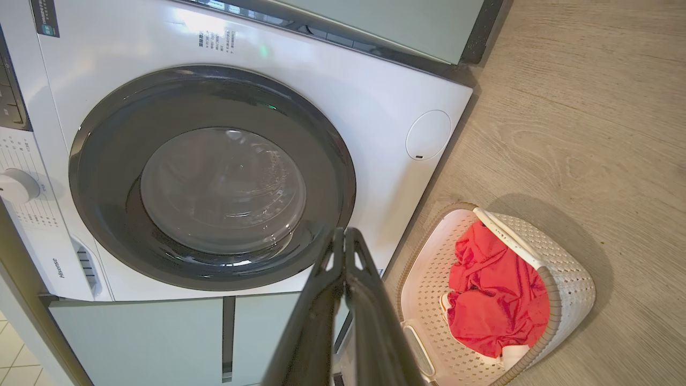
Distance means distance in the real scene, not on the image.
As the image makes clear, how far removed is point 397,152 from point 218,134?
1.169 feet

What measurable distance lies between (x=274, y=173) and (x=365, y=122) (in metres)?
0.208

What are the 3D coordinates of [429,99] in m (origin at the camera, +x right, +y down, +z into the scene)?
(0.180, -0.188, 0.534)

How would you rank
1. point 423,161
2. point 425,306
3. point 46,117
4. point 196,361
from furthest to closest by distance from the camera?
point 196,361 → point 423,161 → point 425,306 → point 46,117

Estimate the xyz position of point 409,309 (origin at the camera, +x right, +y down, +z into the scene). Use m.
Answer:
(0.141, 0.239, 0.535)

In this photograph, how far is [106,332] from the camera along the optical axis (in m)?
0.636

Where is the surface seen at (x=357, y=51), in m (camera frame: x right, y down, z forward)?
(0.030, -0.244, 0.454)

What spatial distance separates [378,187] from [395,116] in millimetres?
169

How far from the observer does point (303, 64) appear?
0.435m

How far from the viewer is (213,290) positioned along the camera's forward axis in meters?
0.610

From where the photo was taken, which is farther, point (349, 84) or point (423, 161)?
point (423, 161)

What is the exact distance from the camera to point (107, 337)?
646mm

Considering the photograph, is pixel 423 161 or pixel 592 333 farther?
pixel 423 161

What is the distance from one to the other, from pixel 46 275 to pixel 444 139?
2.916ft

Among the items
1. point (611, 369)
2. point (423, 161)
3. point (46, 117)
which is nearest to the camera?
point (611, 369)

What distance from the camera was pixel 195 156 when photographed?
0.470m

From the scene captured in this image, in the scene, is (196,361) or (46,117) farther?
(196,361)

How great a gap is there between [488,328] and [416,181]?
1.100 ft

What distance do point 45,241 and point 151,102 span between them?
372 mm

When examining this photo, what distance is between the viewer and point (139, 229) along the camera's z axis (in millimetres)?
488

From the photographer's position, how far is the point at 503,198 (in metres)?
0.505

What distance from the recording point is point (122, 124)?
15.06 inches

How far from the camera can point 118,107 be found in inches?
14.45
